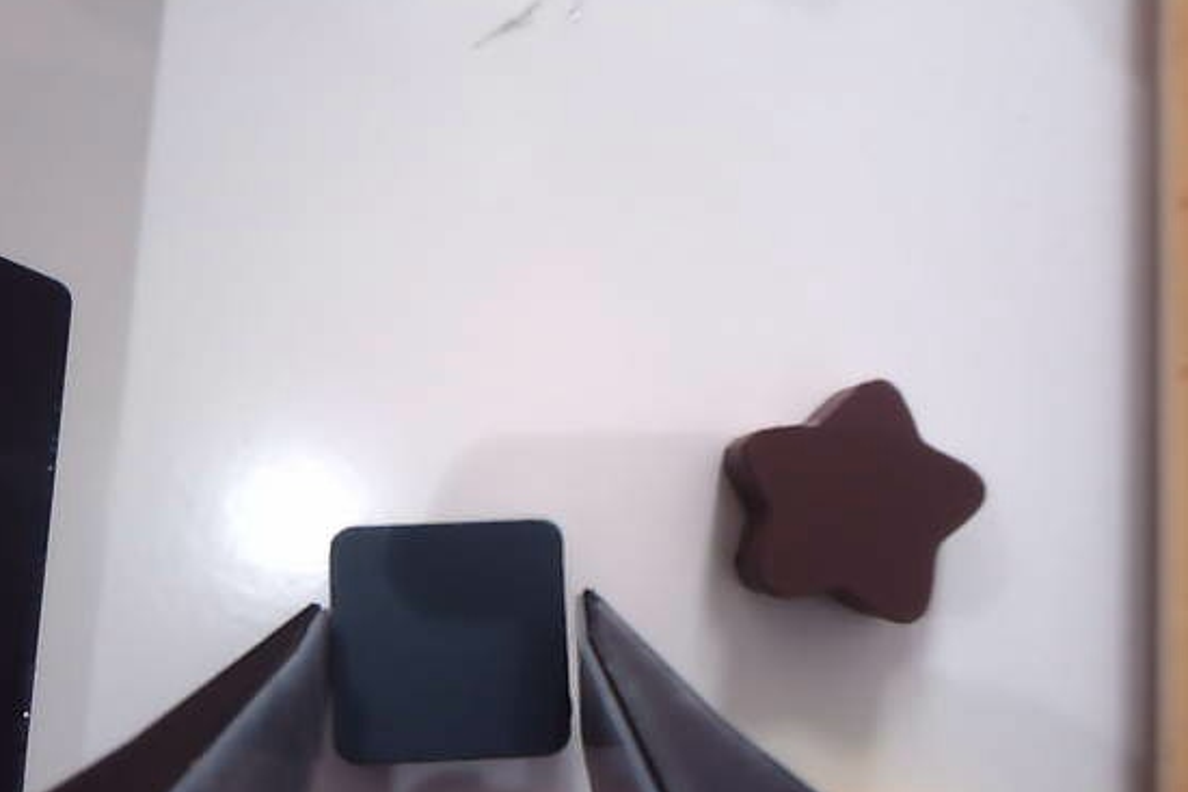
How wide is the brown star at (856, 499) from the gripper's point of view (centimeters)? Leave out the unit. 3.3
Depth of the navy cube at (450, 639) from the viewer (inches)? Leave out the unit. 5.0
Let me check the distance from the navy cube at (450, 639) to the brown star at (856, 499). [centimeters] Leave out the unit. 5.8
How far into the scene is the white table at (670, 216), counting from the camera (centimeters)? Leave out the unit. 14.5
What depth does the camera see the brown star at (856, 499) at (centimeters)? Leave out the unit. 13.3
